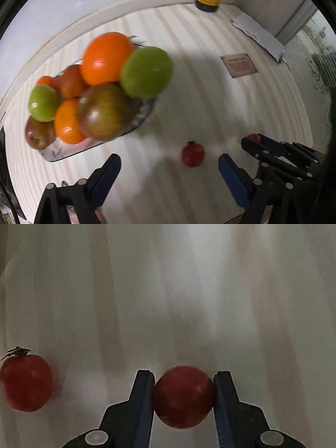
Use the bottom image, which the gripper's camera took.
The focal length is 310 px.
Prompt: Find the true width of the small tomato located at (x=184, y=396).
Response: approx. 2.3 cm

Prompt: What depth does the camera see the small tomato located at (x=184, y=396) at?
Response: approx. 10.8 cm

